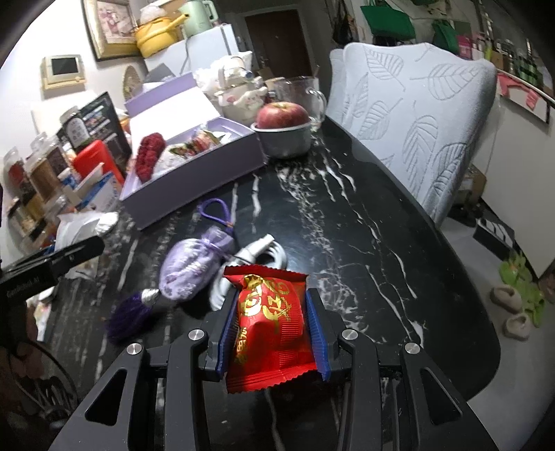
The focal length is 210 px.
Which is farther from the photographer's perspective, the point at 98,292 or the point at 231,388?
the point at 98,292

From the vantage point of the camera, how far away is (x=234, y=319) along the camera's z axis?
0.09 metres

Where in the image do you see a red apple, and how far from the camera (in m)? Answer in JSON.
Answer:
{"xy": [282, 115], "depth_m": 0.259}

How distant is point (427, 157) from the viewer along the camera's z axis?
28.2cm

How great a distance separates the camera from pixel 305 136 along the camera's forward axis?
0.28 metres

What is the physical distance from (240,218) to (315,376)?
0.18 m

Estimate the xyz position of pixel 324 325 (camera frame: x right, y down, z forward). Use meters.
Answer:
(0.022, 0.038, 0.085)

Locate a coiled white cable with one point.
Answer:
[249,257]

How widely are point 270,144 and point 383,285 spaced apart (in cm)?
24.1

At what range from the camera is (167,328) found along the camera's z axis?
6.42 inches

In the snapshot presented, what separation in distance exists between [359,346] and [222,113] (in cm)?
54.0

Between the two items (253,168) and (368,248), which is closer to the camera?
(368,248)

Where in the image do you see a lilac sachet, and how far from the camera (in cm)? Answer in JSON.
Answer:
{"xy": [194, 271], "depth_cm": 16.6}

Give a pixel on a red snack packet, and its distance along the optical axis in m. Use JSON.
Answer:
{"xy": [269, 323], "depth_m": 0.092}

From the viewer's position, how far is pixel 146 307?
17.1cm

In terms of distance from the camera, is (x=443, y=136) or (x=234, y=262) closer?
(x=234, y=262)

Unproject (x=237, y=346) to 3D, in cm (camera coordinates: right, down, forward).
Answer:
(-1.6, 4.8, 8.5)

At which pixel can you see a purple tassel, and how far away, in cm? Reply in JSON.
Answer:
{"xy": [128, 319], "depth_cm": 16.1}

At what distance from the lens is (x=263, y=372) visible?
0.275 ft

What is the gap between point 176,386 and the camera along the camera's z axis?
0.05 meters

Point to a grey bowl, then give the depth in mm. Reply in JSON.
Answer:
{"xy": [284, 141], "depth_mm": 279}

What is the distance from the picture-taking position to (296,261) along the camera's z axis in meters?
0.19

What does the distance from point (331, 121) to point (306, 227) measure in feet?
1.11
